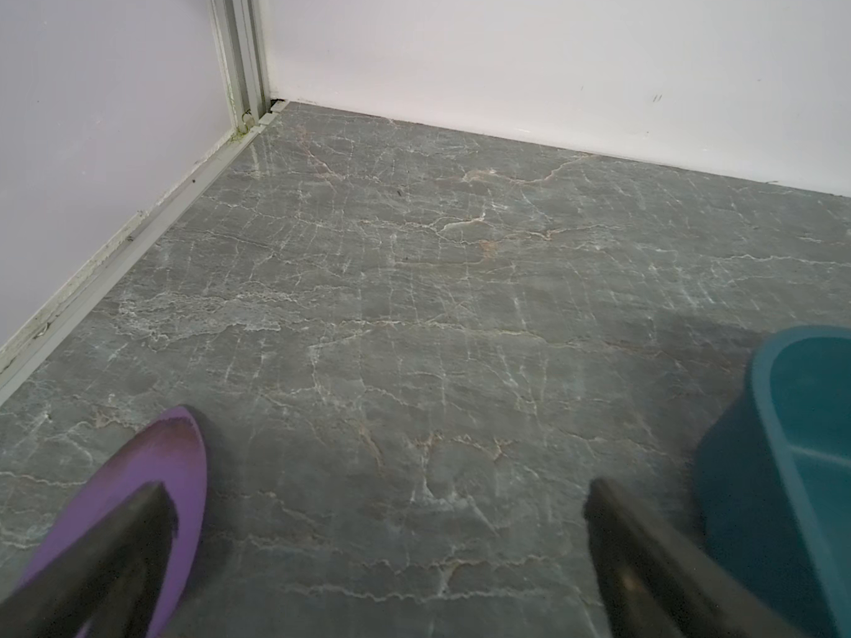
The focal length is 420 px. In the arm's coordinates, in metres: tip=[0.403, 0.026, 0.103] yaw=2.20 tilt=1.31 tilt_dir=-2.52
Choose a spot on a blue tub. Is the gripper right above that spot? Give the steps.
Blue tub: at (830, 456)
Where the gripper would land: (360, 614)
Gap right in the image ≈ 0.211 m
Gap up in the image ≈ 0.050 m
Image right, in the arm's axes = (cos(yaw), sin(yaw)) = (cos(2.20), sin(2.20)) = (-0.589, 0.808)
Image up, in the arm's axes = (-sin(yaw), cos(yaw)) = (-0.808, -0.589)
Move = gap right × image right + gap up × image up = 0.211 × (-0.589, 0.808) + 0.050 × (-0.808, -0.589) = (-0.165, 0.141) m
New position = tip + move = (0.403, 0.026) + (-0.165, 0.141) = (0.238, 0.167) m
Distance to move = √((-0.165)² + 0.141²) = 0.217 m
Lined up (within 0.02 m)? 0.217 ≥ 0.02, so no
